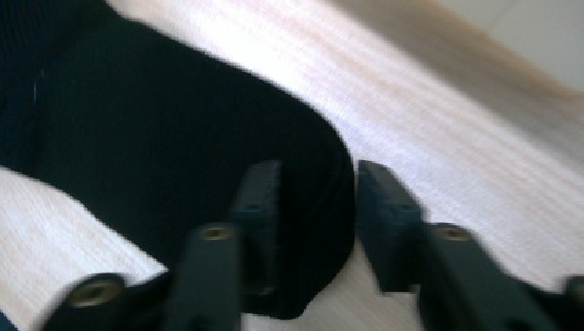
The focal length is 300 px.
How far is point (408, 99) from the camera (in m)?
0.119
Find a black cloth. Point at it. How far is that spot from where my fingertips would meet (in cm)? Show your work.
Where the fingertips would meet: pixel (315, 182), depth ≈ 11.2 cm
Black cloth: pixel (138, 124), depth ≈ 11.5 cm
Forward = object depth - fingertip depth = 11.5 - 11.2 = 0.3 cm
Right of the fingertips ≈ -6.8 cm
Down from the fingertips ≈ -2.2 cm
Total distance = sqrt(forward^2 + right^2 + down^2) = sqrt(0.3^2 + (-6.8)^2 + (-2.2)^2) = 7.2 cm
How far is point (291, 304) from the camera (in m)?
0.095
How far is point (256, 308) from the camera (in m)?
0.095
